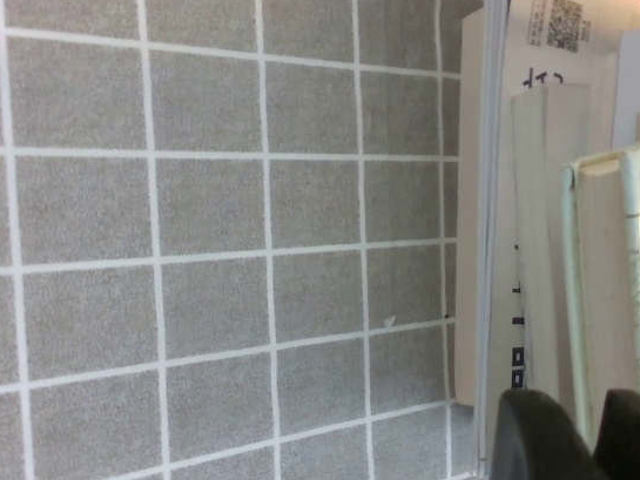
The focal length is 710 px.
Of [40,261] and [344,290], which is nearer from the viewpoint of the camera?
[40,261]

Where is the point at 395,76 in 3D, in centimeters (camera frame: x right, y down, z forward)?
(3.5, -7.6, 33.6)

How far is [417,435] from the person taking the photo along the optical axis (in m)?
0.341

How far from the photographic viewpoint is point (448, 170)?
354 mm

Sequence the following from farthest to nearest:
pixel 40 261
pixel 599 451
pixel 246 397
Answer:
1. pixel 246 397
2. pixel 40 261
3. pixel 599 451

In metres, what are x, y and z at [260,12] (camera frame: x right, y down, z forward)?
(-0.025, -0.094, 0.298)

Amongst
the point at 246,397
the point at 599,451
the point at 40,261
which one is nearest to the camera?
the point at 599,451

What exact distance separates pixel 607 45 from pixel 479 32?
0.061 metres

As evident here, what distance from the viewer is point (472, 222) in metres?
0.339

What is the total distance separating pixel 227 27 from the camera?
290 mm

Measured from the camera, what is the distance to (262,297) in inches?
11.63

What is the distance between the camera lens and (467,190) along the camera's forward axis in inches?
13.57

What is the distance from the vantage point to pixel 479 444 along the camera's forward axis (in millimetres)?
310

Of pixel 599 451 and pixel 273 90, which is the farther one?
pixel 273 90

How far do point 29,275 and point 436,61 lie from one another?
21.3 cm

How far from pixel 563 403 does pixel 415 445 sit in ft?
0.238

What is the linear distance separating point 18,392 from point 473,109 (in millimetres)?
232

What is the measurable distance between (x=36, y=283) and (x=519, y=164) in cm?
20.0

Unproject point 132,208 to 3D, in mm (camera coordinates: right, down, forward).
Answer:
(-71, -12, 266)

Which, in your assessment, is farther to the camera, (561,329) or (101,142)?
(561,329)

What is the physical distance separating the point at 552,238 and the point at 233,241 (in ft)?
0.449

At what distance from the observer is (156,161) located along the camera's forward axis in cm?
27.2

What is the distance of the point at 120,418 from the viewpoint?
0.861 feet
